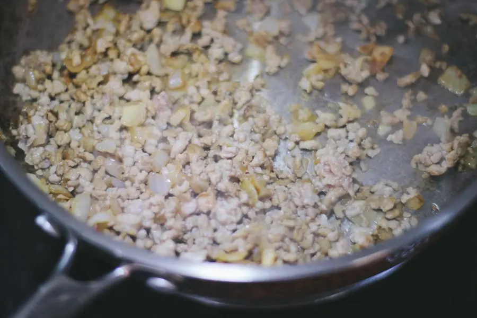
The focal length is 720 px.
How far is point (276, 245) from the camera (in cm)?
35.3
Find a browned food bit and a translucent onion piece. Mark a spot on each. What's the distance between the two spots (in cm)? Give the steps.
Browned food bit: at (454, 80), depth ≈ 40.3 cm
Translucent onion piece: at (308, 130), depth ≈ 39.2 cm
Gap across the image ≈ 8.7 cm
Depth gap = 40.3 - 39.2 = 1.1 cm
Total distance = sqrt(gap across the image^2 + depth gap^2) = sqrt(8.7^2 + 1.1^2) = 8.8 cm
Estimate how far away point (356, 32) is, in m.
0.42
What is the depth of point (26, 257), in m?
0.35
